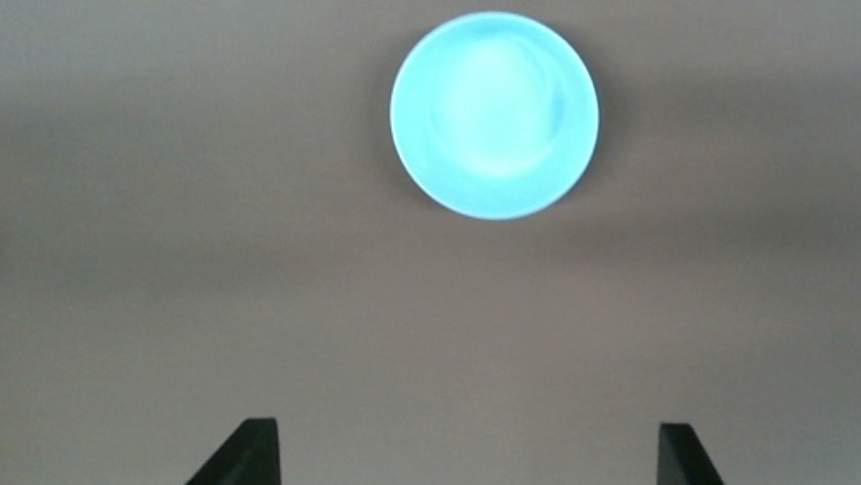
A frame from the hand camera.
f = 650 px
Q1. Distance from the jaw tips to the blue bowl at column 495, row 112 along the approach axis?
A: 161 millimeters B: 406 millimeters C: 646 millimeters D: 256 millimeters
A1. D

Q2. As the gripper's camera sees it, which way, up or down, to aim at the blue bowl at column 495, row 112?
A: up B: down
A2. A

